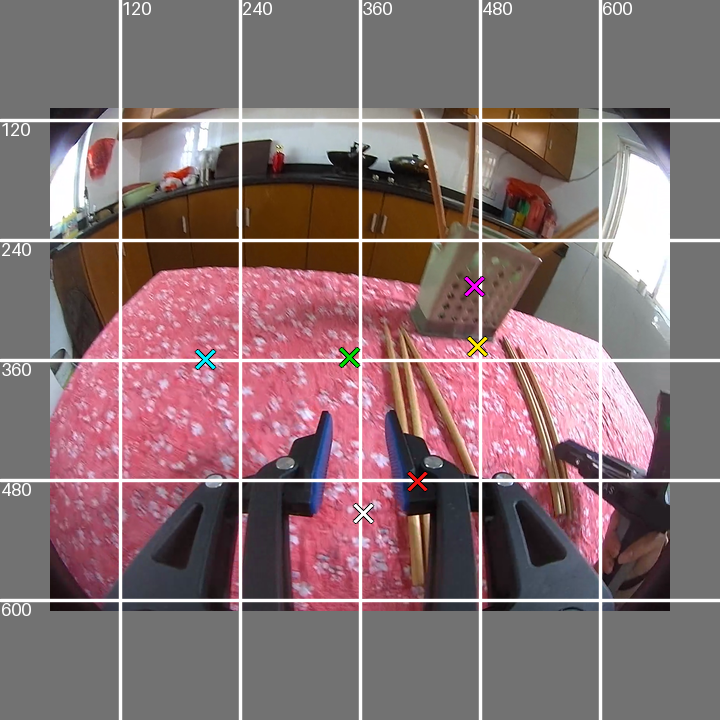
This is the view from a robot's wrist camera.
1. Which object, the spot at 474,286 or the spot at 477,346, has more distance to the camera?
spot at 477,346
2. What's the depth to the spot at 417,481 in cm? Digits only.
7.2
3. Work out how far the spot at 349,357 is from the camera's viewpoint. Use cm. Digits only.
23.9
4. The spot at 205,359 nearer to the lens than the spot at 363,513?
no
